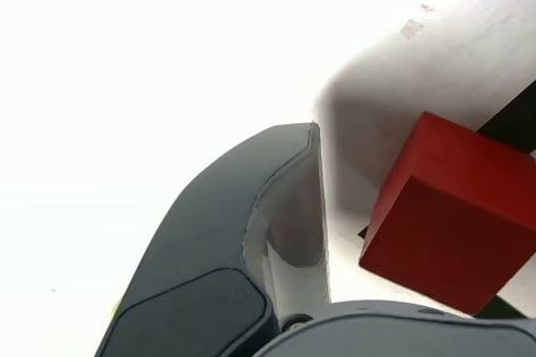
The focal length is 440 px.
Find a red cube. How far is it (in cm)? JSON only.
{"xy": [457, 224], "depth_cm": 11.8}
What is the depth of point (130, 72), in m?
0.17
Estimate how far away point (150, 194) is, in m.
0.21
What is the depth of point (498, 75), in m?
0.14
